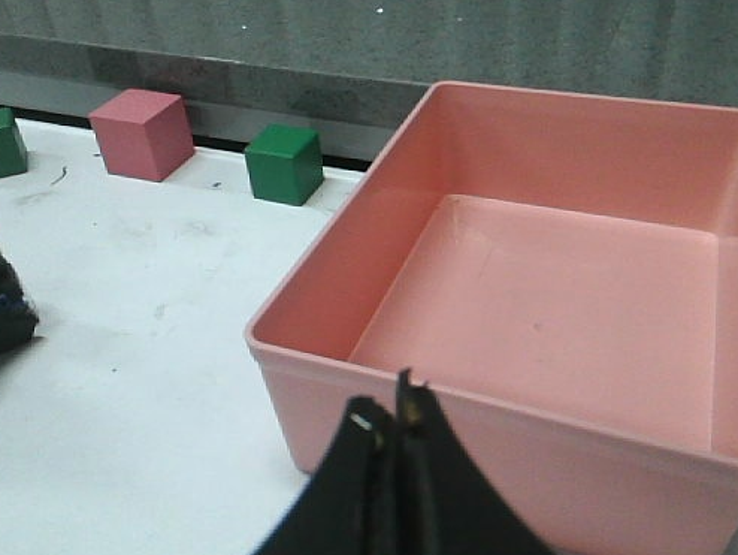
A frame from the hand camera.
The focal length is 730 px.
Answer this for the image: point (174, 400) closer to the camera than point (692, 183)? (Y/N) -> Y
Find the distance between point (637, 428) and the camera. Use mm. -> about 427 millimeters
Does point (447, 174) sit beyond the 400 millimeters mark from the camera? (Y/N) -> Y
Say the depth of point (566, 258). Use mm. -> about 550 millimeters
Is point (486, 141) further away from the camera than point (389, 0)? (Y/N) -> N
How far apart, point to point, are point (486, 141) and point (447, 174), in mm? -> about 45 millimeters
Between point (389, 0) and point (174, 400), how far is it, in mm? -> about 473 millimeters
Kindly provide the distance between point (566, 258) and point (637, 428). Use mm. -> about 159 millimeters
